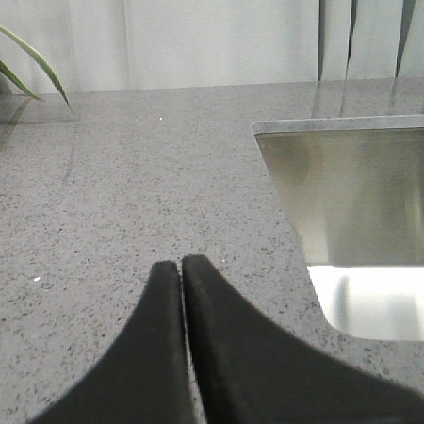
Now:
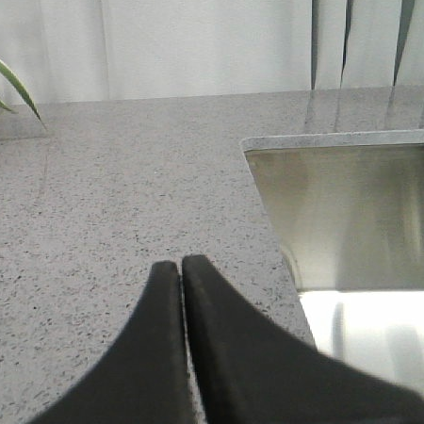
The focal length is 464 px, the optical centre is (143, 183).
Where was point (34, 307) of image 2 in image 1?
[75, 251]
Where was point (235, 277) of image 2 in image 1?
[244, 230]
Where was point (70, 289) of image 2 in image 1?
[104, 238]
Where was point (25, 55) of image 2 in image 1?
[53, 47]
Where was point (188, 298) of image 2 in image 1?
on the gripper
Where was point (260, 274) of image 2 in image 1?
[266, 228]
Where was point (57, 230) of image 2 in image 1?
[89, 195]
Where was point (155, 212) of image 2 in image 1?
[175, 181]
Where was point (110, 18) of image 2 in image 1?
[132, 13]
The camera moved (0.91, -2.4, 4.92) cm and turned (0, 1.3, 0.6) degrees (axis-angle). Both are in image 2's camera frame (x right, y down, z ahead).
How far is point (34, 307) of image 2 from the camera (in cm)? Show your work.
Match in image 1: (75, 251)
Lens distortion: small
Without the rotation = (75, 251) rotated by (0, -1.3, -0.6) degrees = (65, 252)
Shift in y = 252 - 307 = -55 px
Pixels from centre = 252 - 183 = 69 px
Depth = (focal length * move down - pixels from centre * move ahead) / shift = (464 * (-2.4) - 69 * 4.92) / (-55) = (-1113.6 - 339.48) / (-55) = -1453.08 / (-55) = 26.4 cm
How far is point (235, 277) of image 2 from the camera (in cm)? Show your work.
Match in image 1: (244, 230)
Lens distortion: small
Without the rotation = (244, 230) rotated by (0, -1.3, -0.6) degrees = (234, 229)
Shift in y = 229 - 277 = -48 px
Pixels from centre = 229 - 183 = 46 px
Depth = (focal length * move down - pixels from centre * move ahead) / shift = (464 * (-2.4) - 46 * 4.92) / (-48) = (-1113.6 - 226.32) / (-48) = -1339.92 / (-48) = 27.9 cm
